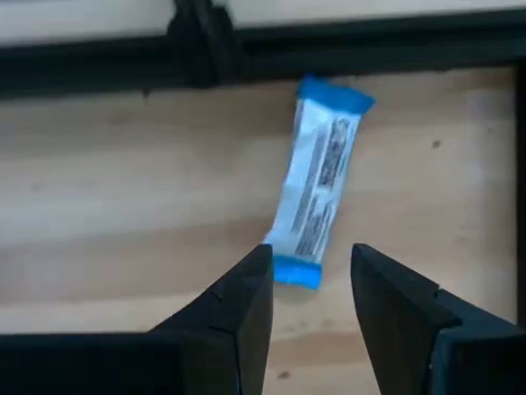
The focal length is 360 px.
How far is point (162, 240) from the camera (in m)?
0.17
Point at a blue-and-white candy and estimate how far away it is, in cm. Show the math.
Location: (318, 180)
Edges: (280, 282), (338, 86)
Span in pixels = √((338 - 280)² + (282 - 86)²) = 204 px
True span ≈ 9.2 cm
Depth = focal length · true span / span in pixels = 360 · 9.2 / 204 = 16.2 cm
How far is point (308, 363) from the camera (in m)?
0.18
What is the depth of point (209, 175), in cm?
17.0
